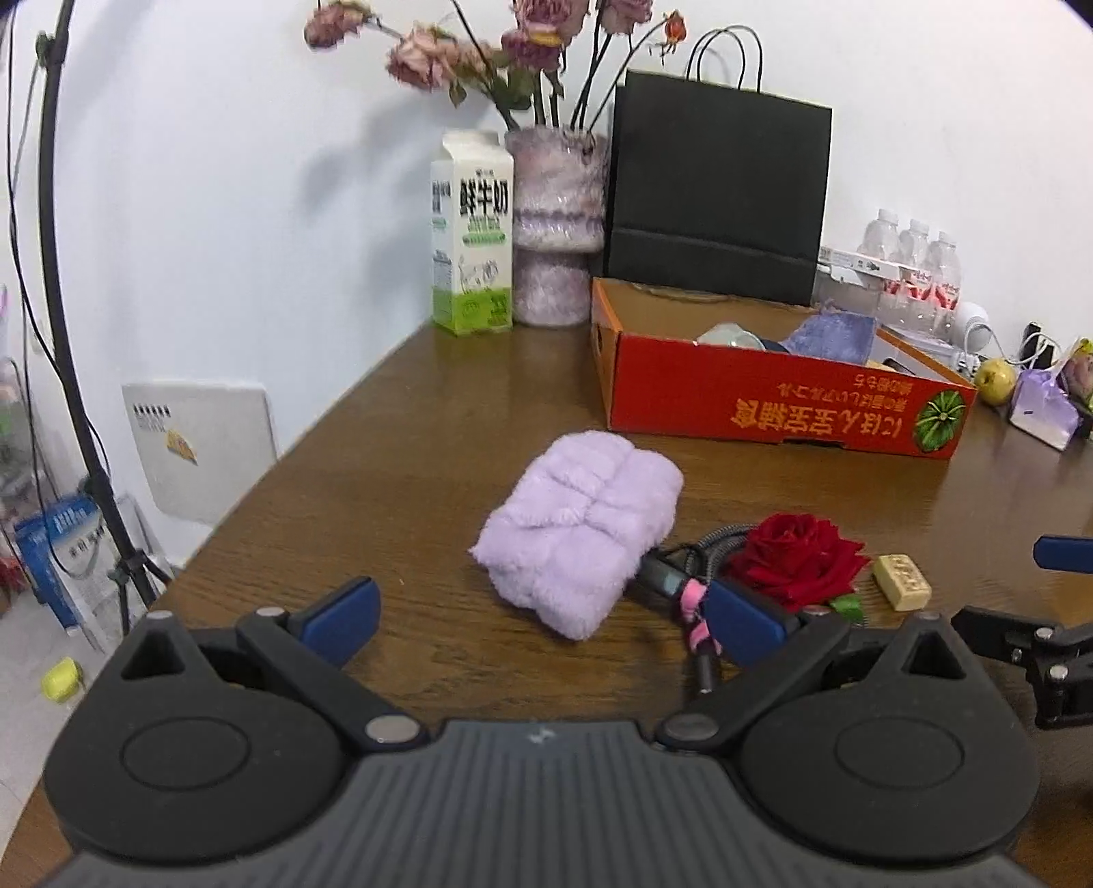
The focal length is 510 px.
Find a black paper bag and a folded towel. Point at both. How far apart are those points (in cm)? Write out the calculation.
Black paper bag: at (718, 184), depth ≈ 50.8 cm
Folded towel: at (581, 530), depth ≈ 18.1 cm
Gap in the image plane ≈ 39.1 cm
Depth gap = 50.8 - 18.1 = 32.7 cm
Total distance = √(gap in the image plane² + depth gap²) = √(39.1² + 32.7²) = 51.0 cm
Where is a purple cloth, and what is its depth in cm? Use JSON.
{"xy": [831, 334], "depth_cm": 41.9}
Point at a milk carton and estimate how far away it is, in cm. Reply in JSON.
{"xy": [472, 235], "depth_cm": 51.6}
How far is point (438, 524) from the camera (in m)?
0.257
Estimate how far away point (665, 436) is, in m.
0.357
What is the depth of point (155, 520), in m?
1.014
